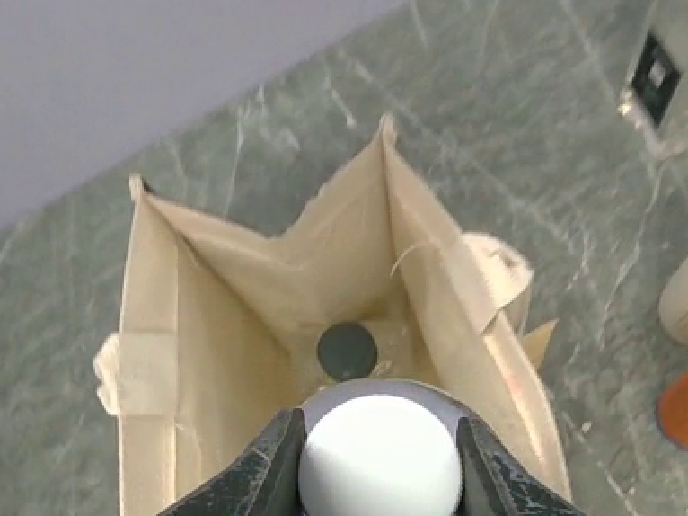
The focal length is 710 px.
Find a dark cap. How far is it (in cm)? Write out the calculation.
Location: (349, 349)
Edge pixels: (319, 357), (376, 344)
Apparent span = sqrt((376 - 319)^2 + (357 - 344)^2) = 58 px
Real span: about 3.5 cm
Distance = focal length * real span / apparent span = 710 * 3.5 / 58 = 42.8 cm
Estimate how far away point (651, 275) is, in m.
0.60
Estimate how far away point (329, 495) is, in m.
0.13
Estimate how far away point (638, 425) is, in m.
0.56
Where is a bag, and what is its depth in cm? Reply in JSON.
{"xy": [180, 369], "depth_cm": 33.1}
